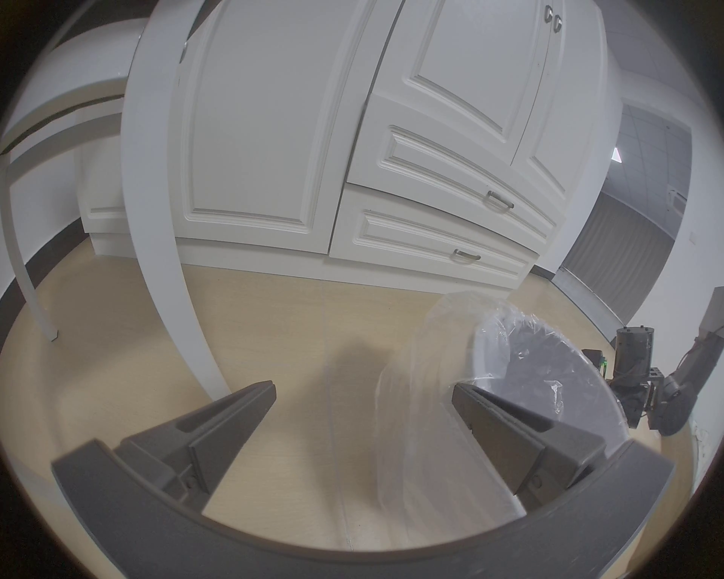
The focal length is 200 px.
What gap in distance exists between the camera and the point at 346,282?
21.69 inches

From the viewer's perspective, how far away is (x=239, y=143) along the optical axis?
0.279m

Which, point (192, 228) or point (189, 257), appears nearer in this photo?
point (192, 228)

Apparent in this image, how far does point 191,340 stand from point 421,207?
18.72 inches

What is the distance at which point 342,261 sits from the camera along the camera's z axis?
0.503 meters

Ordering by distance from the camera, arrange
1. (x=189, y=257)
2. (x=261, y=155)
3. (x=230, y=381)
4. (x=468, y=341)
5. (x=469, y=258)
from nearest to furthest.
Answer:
(x=468, y=341)
(x=230, y=381)
(x=261, y=155)
(x=189, y=257)
(x=469, y=258)

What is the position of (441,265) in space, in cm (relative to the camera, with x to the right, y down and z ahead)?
(23.8, -7.6, 55.5)

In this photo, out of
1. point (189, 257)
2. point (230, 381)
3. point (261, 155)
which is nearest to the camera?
point (230, 381)

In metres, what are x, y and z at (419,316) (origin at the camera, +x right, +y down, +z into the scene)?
(0.159, 0.071, 0.527)

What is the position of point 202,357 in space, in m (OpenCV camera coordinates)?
(-0.140, 0.059, 0.138)

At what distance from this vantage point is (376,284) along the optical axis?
0.574 meters

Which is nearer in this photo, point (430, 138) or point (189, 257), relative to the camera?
point (430, 138)

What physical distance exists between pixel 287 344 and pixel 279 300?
0.412ft

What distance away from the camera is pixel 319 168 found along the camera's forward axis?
1.130 feet

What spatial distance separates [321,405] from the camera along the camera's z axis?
0.274m

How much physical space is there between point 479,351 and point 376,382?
262 millimetres

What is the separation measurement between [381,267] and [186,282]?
0.502 m

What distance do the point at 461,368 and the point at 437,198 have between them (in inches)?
16.30

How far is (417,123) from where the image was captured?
301 millimetres

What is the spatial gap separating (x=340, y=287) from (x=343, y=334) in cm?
16.3

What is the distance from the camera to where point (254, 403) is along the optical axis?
7.3 cm

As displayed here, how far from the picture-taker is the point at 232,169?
12.08 inches

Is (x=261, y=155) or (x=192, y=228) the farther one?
(x=192, y=228)
